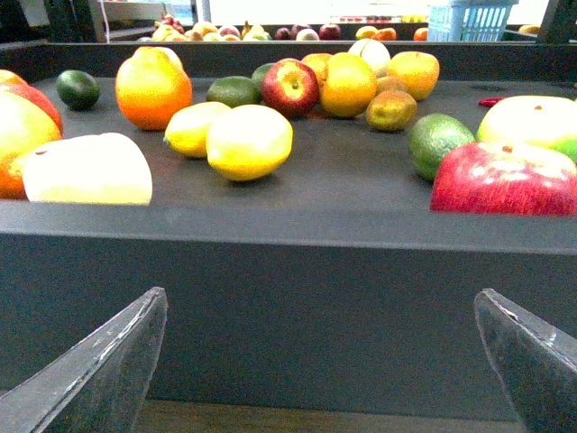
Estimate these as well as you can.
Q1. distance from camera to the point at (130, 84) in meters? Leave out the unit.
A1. 0.441

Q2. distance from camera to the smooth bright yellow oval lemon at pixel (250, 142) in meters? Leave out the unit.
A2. 0.310

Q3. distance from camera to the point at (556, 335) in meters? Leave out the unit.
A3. 0.077

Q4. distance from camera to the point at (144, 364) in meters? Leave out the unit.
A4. 0.087

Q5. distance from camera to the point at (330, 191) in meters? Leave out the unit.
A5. 0.325

